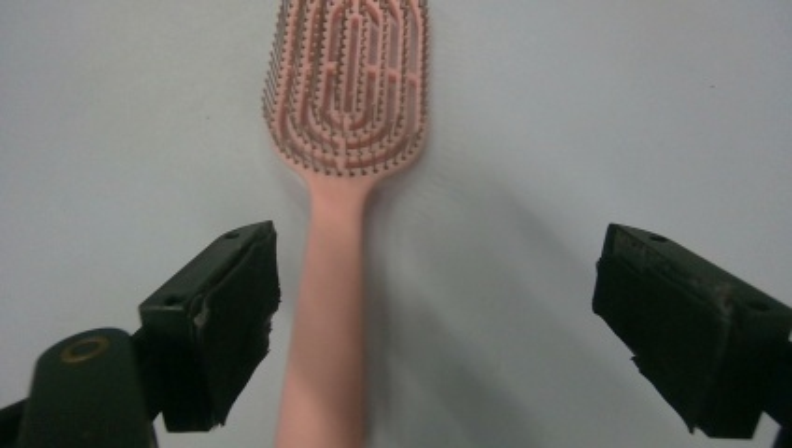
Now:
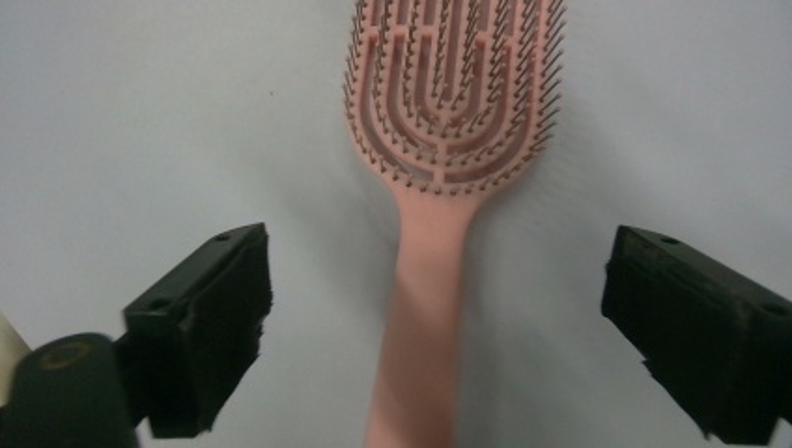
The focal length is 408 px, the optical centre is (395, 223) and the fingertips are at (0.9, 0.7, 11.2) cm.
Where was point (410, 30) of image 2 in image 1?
[317, 65]
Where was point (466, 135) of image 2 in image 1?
[361, 135]
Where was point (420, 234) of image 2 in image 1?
[326, 209]
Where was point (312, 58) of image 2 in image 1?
[241, 90]
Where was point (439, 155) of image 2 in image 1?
[341, 149]
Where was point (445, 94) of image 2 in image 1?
[345, 108]
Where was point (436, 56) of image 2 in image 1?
[337, 81]
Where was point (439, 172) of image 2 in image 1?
[341, 161]
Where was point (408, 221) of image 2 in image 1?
[316, 198]
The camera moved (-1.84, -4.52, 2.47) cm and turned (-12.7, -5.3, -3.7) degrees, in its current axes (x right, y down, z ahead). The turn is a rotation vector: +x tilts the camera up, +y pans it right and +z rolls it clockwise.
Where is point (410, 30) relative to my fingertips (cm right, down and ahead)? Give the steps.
Match in image 1: (317, 65)
Lens distortion: small
Without the rotation = (317, 65) rotated by (12.7, 5.3, 3.7) degrees = (363, -52)
Parallax in y = -52 - 30 = -82 px
Pixels from centre = -52 - 223 = -275 px
Depth = (focal length · move down - pixels from centre · move ahead) / parallax = (408 · (-4.52) - (-275) · 2.47) / (-82) = (-1844.16 - (-679.25)) / (-82) = -1164.91 / (-82) = 14.2 cm
Right of the camera = (x - centre x) · depth / focal length = (410 - 395) · 14.2 / 408 = 0.5 cm
Down from the camera = (y - centre y) · depth / focal length = (30 - 223) · 14.2 / 408 = -6.7 cm
From the fingertips = (right, down, depth) - fingertips = (0.5, -6.7, 14.2) - (0.9, 0.7, 11.2) = (-0.4, -7.4, 3.0) cm
Would the fingertips close on that exact spot? no
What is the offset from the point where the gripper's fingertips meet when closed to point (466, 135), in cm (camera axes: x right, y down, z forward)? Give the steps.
Match in image 1: (361, 135)
Lens distortion: small
Without the rotation = (361, 135) rotated by (12.7, 5.3, 3.7) degrees = (407, 33)
Parallax in y = 33 - 135 = -102 px
Pixels from centre = 33 - 223 = -190 px
Depth = (focal length · move down - pixels from centre · move ahead) / parallax = (408 · (-4.52) - (-190) · 2.47) / (-102) = (-1844.16 - (-469.3)) / (-102) = -1374.86 / (-102) = 13.5 cm
Right of the camera = (x - centre x) · depth / focal length = (466 - 395) · 13.5 / 408 = 2.3 cm
Down from the camera = (y - centre y) · depth / focal length = (135 - 223) · 13.5 / 408 = -2.9 cm
From the fingertips = (right, down, depth) - fingertips = (2.3, -2.9, 13.5) - (0.9, 0.7, 11.2) = (1.4, -3.6, 2.3) cm
Would the fingertips close on that exact spot? no
